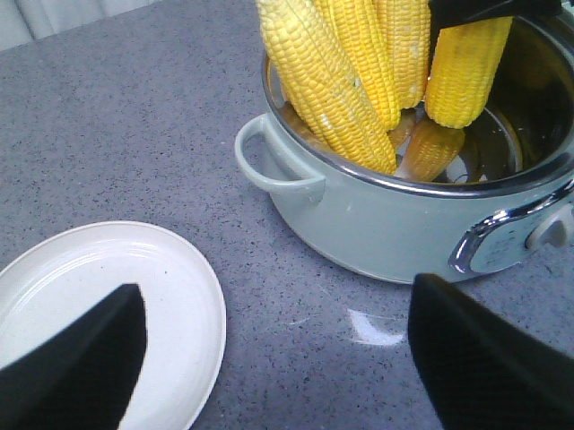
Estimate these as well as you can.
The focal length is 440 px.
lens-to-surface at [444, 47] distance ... 32.5 cm.
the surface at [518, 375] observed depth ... 7.3 cm.
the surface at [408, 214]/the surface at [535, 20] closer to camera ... The surface at [408, 214].
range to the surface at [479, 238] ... 27.8 cm.
